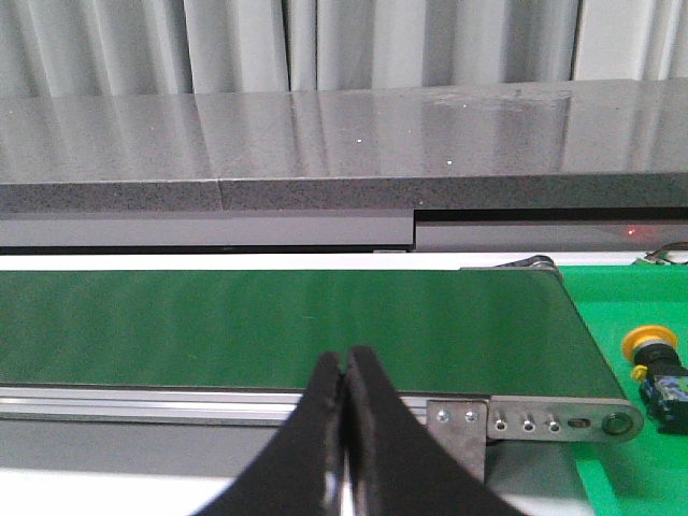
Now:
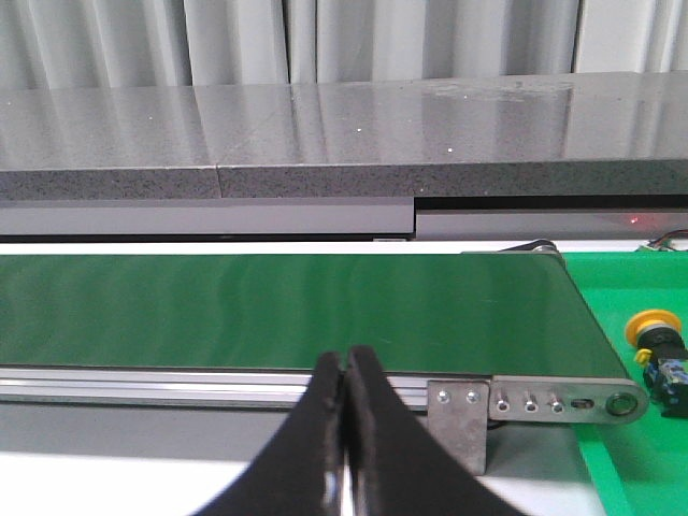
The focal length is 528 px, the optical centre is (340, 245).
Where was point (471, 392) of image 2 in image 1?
[469, 412]
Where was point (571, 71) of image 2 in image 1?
[570, 78]
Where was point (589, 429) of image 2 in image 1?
[586, 447]
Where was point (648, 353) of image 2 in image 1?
[644, 369]
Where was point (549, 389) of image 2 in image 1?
[546, 409]
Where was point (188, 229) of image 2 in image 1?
[190, 240]
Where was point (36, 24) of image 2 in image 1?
[37, 32]
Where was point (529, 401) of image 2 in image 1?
[526, 420]
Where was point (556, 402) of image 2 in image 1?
[553, 422]
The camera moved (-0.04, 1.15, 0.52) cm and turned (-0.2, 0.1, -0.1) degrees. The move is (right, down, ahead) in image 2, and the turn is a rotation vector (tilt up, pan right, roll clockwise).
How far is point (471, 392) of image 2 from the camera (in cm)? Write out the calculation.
Match in image 1: (469, 412)
Lens distortion: small
Without the rotation = (469, 412) rotated by (0.2, -0.1, 0.1) degrees = (468, 410)
Disparity in y = 410 - 392 = 18 px
Pixels from centre = 410 - 245 = 165 px
Depth = (focal length · move down - pixels from centre · move ahead) / disparity = (528 · 1.15 - 165 · 0.52) / 18 = (607.2 - 85.8) / 18 = 521.4 / 18 = 29.0 cm
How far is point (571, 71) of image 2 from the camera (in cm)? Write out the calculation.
Match in image 1: (570, 78)
Lens distortion: small
Without the rotation = (570, 78) rotated by (0.2, -0.1, 0.1) degrees = (569, 76)
Disparity in y = 76 - 71 = 5 px, too small to triangulate
Depth by eye ≈ 112.6 cm
